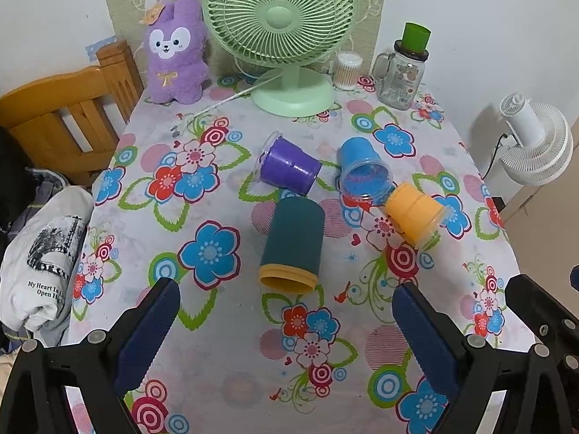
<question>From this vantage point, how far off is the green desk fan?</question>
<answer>27.9 cm</answer>
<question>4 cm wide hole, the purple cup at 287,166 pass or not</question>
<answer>no</answer>
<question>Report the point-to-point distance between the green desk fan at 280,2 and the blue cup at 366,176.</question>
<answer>27.3 cm</answer>
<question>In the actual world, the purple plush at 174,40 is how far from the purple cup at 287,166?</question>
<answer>34.6 cm</answer>
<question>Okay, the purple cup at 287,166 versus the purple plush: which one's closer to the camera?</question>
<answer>the purple cup</answer>
